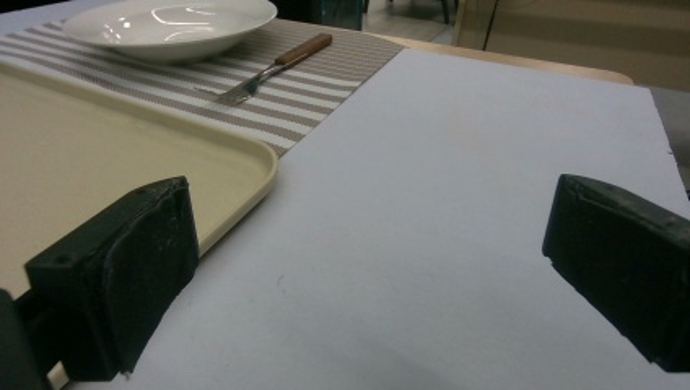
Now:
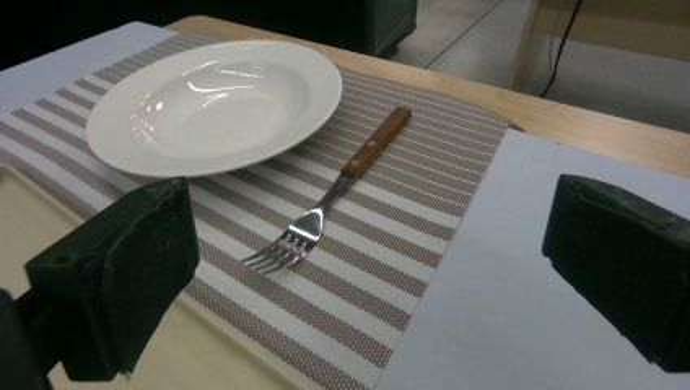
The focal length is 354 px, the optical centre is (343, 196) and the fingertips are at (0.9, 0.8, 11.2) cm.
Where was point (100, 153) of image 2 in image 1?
[73, 36]
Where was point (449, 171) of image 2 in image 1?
[357, 65]
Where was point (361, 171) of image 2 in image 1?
[291, 63]
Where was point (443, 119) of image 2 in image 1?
[356, 43]
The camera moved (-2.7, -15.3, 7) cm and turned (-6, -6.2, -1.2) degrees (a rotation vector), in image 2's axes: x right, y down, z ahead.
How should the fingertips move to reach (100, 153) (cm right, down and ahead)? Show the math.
Match in image 1: (73, 36)
Lens distortion: small
Corrected for the turn = (73, 36) rotated by (6, 6.2, 1.2) degrees = (121, -2)
Disparity in y = -2 - 153 = -155 px
Pixels from centre = -2 - 196 = -198 px
Depth = (focal length × move down - pixels from centre × move ahead) / disparity = (354 × (-15.3) - (-198) × 7) / (-155) = (-5416.2 - (-1386)) / (-155) = -4030.2 / (-155) = 26.0 cm
Right of the camera ≈ -18.1 cm
Down from the camera ≈ -3.2 cm
Offset = (right, down, depth) - fingertips = (-18.1, -3.2, 26.0) - (0.9, 0.8, 11.2) = (-19.0, -4.0, 14.8) cm
Is that point where the fingertips would close? no
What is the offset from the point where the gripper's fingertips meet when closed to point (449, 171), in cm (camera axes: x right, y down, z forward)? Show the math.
Match in image 1: (357, 65)
Lens distortion: small
Corrected for the turn = (357, 65) rotated by (6, 6.2, 1.2) degrees = (401, 20)
Disparity in y = 20 - 171 = -151 px
Pixels from centre = 20 - 196 = -176 px
Depth = (focal length × move down - pixels from centre × move ahead) / disparity = (354 × (-15.3) - (-176) × 7) / (-151) = (-5416.2 - (-1232)) / (-151) = -4184.2 / (-151) = 27.7 cm
Right of the camera = (x - centre x) × depth / focal length = (449 - 343) × 27.7 / 354 = 8.3 cm
Down from the camera = (y - centre y) × depth / focal length = (171 - 196) × 27.7 / 354 = -2.0 cm
Offset = (right, down, depth) - fingertips = (8.3, -2.0, 27.7) - (0.9, 0.8, 11.2) = (7.4, -2.8, 16.5) cm
Is that point where the fingertips would close? no
